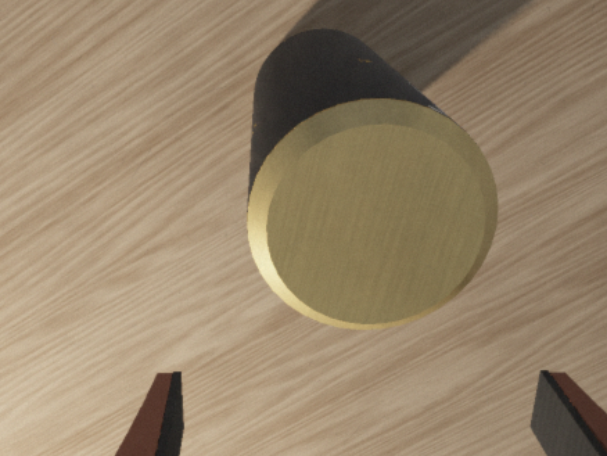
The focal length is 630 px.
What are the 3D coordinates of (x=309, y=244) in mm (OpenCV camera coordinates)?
(1, 3, 132)

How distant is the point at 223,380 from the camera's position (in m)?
0.307

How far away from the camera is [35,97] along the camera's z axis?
24.7 centimetres

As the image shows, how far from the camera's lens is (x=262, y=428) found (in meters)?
0.320

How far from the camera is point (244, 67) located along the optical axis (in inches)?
9.74

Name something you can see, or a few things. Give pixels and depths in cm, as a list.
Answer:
- can [361, 187]: 12.8 cm

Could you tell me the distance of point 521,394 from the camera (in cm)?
32.0

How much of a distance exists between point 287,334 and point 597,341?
146 millimetres

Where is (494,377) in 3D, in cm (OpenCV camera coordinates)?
(9.1, 7.2, 31.5)

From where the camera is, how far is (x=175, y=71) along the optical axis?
246mm

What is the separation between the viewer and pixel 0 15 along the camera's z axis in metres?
0.233

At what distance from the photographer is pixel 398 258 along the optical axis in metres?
0.135
